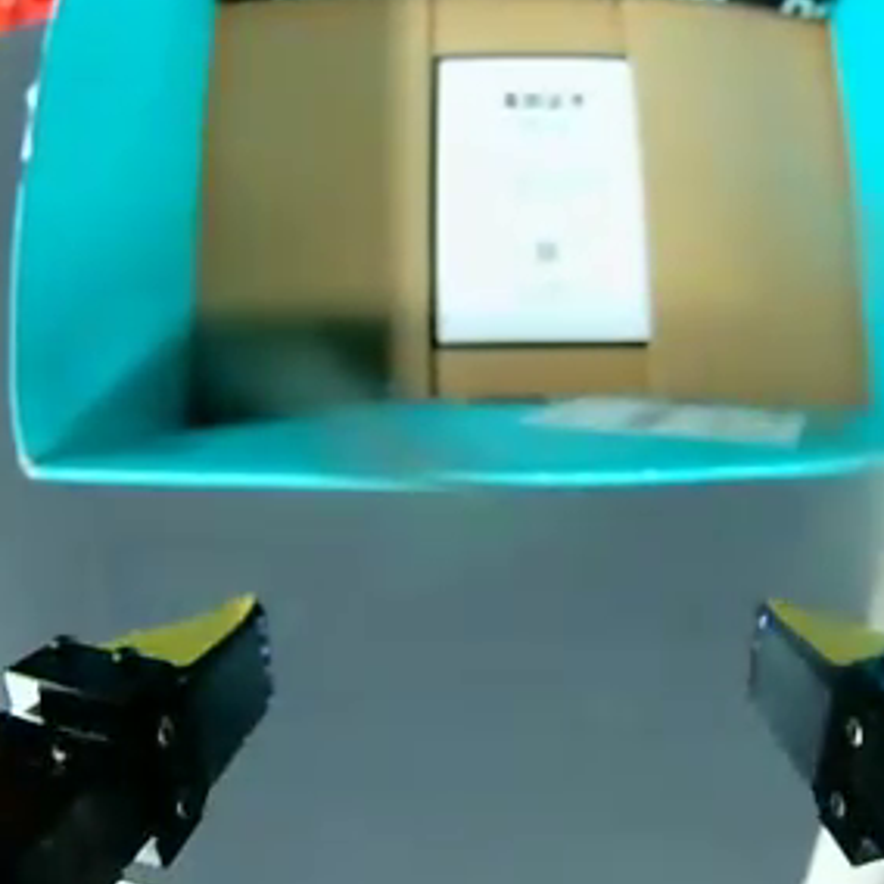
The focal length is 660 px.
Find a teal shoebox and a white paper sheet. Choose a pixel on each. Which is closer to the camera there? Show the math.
Teal shoebox: at (126, 175), depth ≈ 26.3 cm
White paper sheet: at (540, 200), depth ≈ 34.6 cm
Compare the depths: 26.3 < 34.6
Closer to the camera: teal shoebox
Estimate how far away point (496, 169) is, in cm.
34.6
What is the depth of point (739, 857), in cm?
35.5
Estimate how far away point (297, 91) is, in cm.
34.3
